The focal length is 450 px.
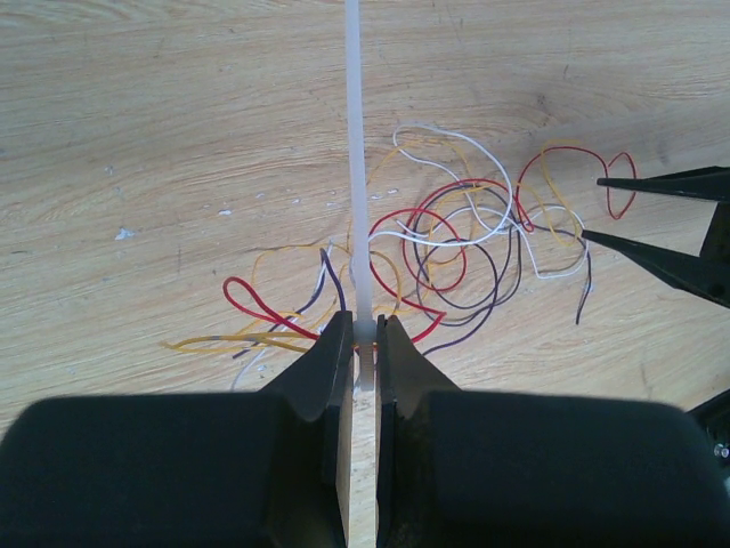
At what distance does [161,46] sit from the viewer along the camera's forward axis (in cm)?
30.3

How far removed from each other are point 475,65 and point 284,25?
0.545ft

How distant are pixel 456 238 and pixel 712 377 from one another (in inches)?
14.02

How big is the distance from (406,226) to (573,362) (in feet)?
0.700

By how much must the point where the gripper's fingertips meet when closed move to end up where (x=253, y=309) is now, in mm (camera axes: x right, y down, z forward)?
(-74, 7, 173)

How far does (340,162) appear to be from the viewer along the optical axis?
34.6cm

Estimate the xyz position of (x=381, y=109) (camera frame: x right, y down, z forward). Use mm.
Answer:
(13, -134, 358)

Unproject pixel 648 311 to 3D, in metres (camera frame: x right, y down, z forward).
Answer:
(0.292, 0.037, 0.457)

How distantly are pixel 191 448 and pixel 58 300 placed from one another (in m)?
0.310

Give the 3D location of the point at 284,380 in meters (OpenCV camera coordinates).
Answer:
(-0.016, 0.021, 0.089)

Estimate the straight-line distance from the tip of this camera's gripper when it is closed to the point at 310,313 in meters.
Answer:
0.191

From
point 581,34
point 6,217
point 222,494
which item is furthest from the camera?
point 581,34

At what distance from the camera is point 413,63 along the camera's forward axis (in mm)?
368

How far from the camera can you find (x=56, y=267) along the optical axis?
0.282 metres

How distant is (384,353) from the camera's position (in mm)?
106

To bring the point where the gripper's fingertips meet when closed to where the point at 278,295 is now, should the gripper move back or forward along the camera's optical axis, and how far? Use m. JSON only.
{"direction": "forward", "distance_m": 0.180}

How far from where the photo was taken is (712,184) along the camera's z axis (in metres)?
0.248

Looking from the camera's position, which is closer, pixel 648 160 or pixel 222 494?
pixel 222 494

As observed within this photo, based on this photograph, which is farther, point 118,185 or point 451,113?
point 451,113

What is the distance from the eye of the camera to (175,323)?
30.5 cm

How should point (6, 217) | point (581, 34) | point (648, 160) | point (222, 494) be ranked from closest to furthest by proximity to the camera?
point (222, 494) < point (6, 217) < point (581, 34) < point (648, 160)

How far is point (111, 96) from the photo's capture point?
11.51 inches

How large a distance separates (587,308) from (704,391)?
19.2 centimetres

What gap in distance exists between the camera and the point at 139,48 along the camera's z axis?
0.298m

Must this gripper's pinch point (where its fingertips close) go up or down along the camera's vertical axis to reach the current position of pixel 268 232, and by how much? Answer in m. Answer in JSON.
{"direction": "up", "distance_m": 0.049}

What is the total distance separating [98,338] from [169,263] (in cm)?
6.6

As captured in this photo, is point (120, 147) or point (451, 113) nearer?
point (120, 147)
